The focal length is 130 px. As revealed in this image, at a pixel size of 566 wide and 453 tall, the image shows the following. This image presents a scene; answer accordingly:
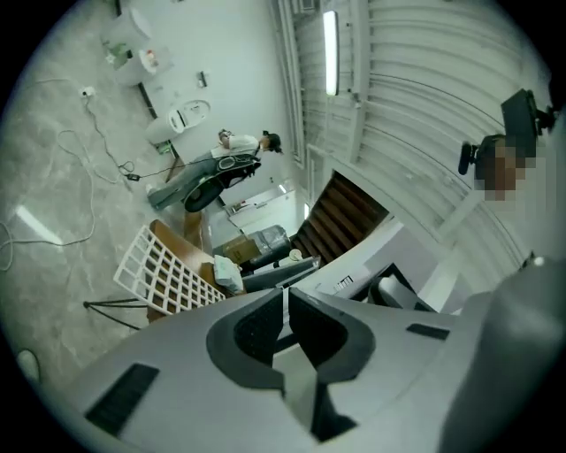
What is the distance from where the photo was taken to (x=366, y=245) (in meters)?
1.440

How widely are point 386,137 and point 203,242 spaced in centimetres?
279.7

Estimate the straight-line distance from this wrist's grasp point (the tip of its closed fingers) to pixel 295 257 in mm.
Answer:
1303

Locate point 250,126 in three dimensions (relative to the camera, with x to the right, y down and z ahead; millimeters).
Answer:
(-724, -2067, 2392)

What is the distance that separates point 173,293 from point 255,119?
317.2 cm

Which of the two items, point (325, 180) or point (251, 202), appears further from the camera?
point (251, 202)

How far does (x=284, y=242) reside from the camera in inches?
99.55

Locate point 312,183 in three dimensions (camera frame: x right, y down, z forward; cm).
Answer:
(71.5, -108.0, 334.6)

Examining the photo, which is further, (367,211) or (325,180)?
(325,180)

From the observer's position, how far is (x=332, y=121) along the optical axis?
206.1cm

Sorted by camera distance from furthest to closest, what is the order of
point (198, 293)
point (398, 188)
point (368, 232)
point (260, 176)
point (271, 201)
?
point (271, 201), point (260, 176), point (368, 232), point (398, 188), point (198, 293)

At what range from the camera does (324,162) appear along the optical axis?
2562 millimetres

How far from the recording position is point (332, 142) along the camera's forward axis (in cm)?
236.8

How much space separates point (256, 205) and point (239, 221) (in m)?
0.763

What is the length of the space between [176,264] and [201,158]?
130.2 cm

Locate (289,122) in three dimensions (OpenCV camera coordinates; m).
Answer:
(0.104, -2.369, 2.636)

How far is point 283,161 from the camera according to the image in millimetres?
3395

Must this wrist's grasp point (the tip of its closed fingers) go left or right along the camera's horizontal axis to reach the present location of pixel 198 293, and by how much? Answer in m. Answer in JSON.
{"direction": "left", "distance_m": 0.246}

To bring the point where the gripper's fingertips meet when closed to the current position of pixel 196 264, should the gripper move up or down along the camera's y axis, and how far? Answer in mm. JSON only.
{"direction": "down", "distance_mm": 75}

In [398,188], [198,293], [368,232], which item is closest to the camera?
[198,293]

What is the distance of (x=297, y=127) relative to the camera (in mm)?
2499

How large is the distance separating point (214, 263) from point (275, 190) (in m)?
3.711

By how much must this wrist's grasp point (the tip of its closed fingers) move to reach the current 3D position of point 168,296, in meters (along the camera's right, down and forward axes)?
(-0.258, 0.101, 0.101)

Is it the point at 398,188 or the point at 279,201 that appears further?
the point at 279,201

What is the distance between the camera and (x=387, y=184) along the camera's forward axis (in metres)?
1.660

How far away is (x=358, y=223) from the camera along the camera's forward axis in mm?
2293

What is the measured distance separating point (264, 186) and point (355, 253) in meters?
3.053
